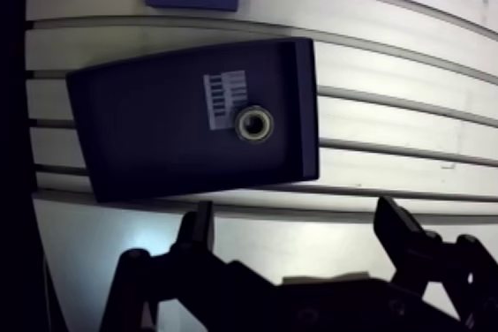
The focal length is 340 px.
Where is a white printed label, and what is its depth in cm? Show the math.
Pixel: (225, 86)
Edges: (223, 73), (230, 127)
Span in pixels = √((230 - 223)² + (127 - 73)²) = 54 px
Real span ≈ 4.9 cm
Distance = focal length · real span / span in pixels = 340 · 4.9 / 54 = 30.9 cm
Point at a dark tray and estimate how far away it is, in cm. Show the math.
Pixel: (165, 149)
Edges: (188, 49), (204, 190)
Span in pixels = √((204 - 188)² + (190 - 49)²) = 142 px
Real span ≈ 12.7 cm
Distance = focal length · real span / span in pixels = 340 · 12.7 / 142 = 30.4 cm
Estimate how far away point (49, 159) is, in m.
0.316
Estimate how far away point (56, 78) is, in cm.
28.7
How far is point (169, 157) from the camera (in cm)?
31.3
